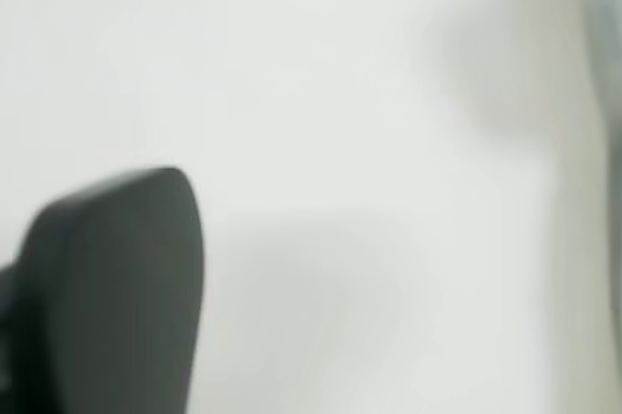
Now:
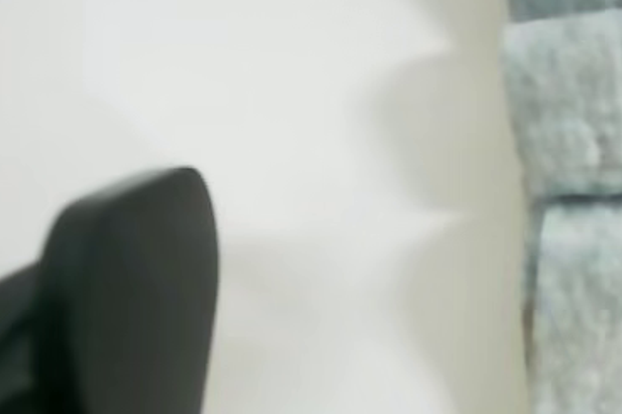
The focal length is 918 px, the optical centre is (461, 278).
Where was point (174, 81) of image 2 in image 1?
[239, 356]
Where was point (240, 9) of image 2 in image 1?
[299, 298]
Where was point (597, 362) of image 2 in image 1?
out of view
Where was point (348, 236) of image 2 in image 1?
out of view
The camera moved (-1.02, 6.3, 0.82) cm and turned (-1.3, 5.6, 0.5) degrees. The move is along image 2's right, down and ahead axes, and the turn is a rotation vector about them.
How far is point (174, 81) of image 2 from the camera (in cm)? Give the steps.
Same point in image 1: (239, 356)
Lens distortion: small
With the camera's turn undone = (239, 356) rotated by (1.3, -5.6, -0.5) degrees = (143, 339)
Parallax in y = 339 − 81 = 258 px
Pixels from centre = 339 − 278 = 61 px
Depth = (focal length × move down − pixels from centre × move ahead) ÷ parallax = (918 × 6.3 − 61 × 0.82) ÷ 258 = (5783.4 − 50.02) ÷ 258 = 5733.38 ÷ 258 = 22.2 cm
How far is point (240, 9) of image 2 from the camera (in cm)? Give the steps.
Same point in image 1: (299, 298)
Lens distortion: small
With the camera's turn undone = (299, 298) rotated by (1.3, -5.6, -0.5) degrees = (205, 279)
Parallax in y = 279 − 9 = 270 px
Pixels from centre = 279 − 278 = 1 px
Depth = (focal length × move down − pixels from centre × move ahead) ÷ parallax = (918 × 6.3 − 1 × 0.82) ÷ 270 = (5783.4 − 0.82) ÷ 270 = 5782.58 ÷ 270 = 21.4 cm
